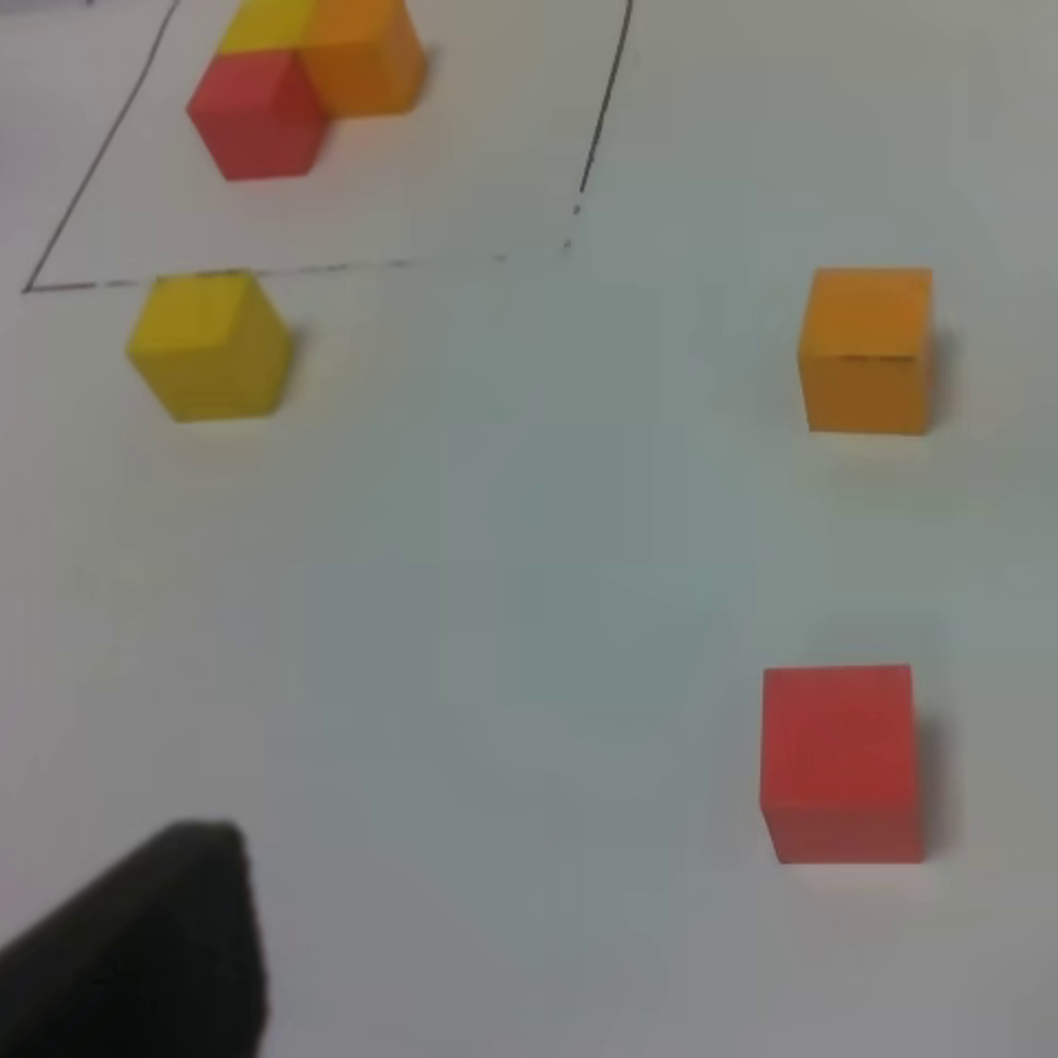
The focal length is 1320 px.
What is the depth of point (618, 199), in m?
0.57
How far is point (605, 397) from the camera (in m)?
0.50
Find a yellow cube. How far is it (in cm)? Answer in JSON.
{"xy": [261, 34], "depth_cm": 61.6}
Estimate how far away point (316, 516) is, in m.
0.49
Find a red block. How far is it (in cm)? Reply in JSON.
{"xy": [840, 776], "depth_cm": 34.6}
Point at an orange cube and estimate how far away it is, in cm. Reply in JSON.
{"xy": [364, 60], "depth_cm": 60.5}
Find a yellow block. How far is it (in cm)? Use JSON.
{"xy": [212, 347], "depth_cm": 48.8}
